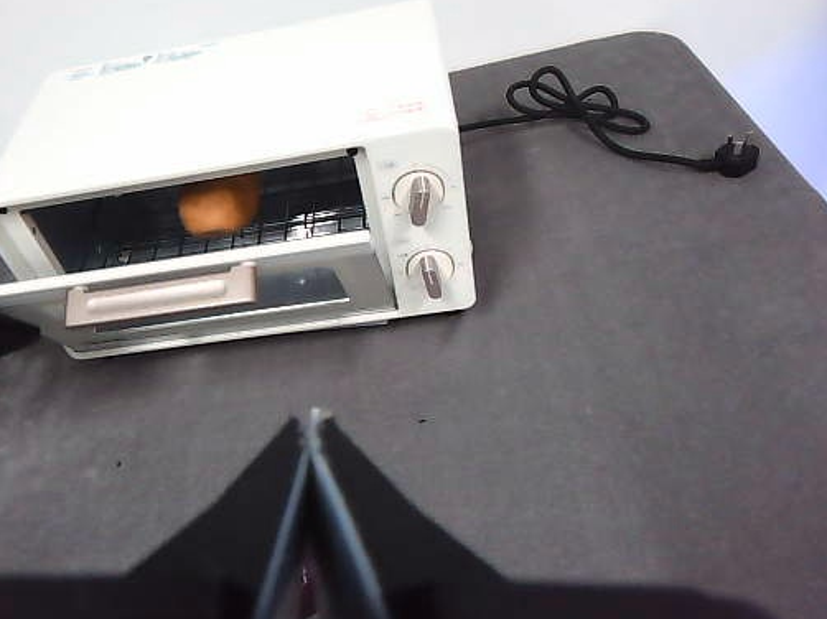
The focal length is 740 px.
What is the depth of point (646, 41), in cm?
90.2
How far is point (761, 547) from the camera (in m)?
0.46
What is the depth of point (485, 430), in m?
0.56
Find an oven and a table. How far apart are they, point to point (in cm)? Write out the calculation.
Oven: at (236, 79), depth ~ 60.4 cm
Table: at (602, 394), depth ~ 55.7 cm
Gap across the image ~ 37.4 cm
Depth gap = 60.4 - 55.7 = 4.7 cm
Total distance = sqrt(gap across the image**2 + depth gap**2) = sqrt(37.4**2 + 4.7**2) = 37.7 cm
